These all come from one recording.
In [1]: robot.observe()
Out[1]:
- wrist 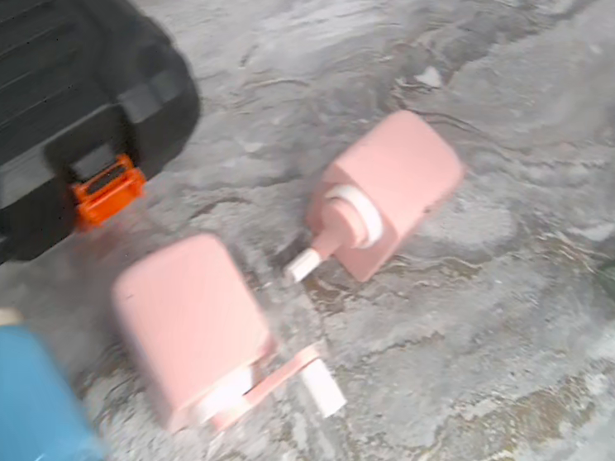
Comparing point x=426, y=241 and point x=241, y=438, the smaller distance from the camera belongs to point x=241, y=438.
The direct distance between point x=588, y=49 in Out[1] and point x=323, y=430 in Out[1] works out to 16 inches.
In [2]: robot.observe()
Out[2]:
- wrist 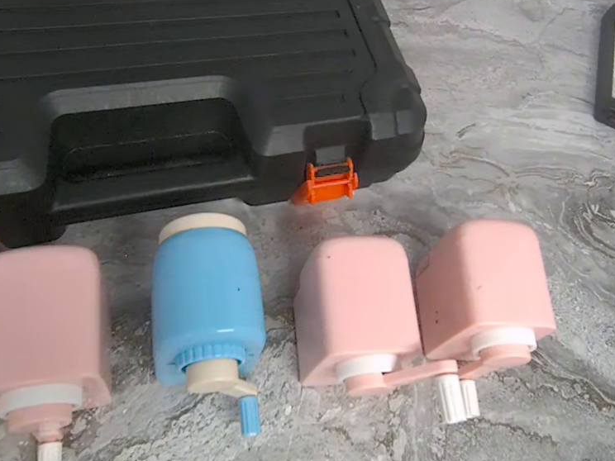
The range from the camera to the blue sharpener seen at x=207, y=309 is 11 inches.
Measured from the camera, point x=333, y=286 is 12 inches away.
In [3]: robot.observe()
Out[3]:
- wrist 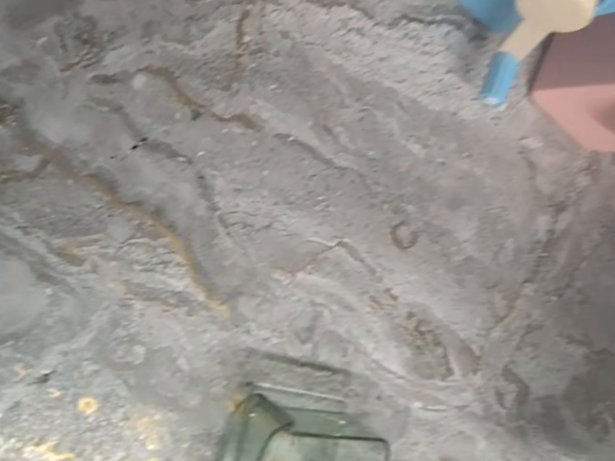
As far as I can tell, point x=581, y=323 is 12 inches from the camera.
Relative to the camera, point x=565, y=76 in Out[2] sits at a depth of 20 inches.
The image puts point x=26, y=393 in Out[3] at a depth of 7 inches.
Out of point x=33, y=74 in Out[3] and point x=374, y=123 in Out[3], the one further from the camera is point x=374, y=123 in Out[3].
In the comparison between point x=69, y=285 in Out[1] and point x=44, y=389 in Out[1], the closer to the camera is point x=44, y=389 in Out[1].
